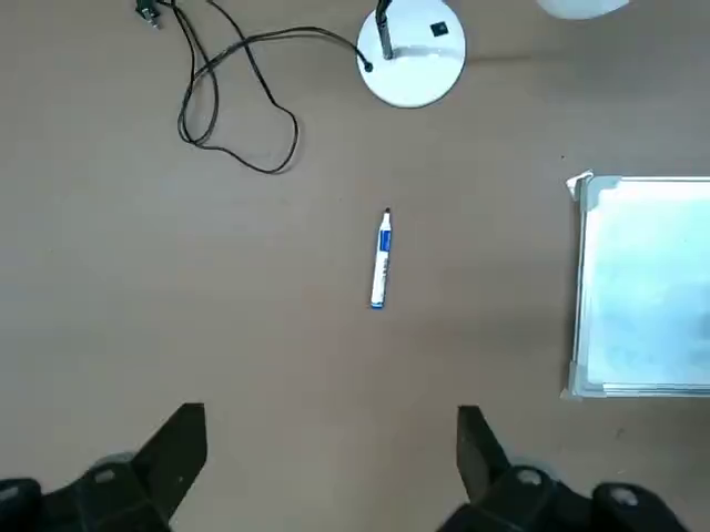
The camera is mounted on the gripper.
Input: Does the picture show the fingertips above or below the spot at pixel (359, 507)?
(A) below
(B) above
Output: B
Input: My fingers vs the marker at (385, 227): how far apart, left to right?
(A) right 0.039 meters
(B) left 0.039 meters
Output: A
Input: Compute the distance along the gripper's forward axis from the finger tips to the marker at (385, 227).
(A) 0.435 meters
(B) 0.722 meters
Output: A
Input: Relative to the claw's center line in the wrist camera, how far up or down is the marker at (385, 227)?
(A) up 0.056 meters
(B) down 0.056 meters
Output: A
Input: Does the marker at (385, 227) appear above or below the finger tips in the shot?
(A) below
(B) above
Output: B
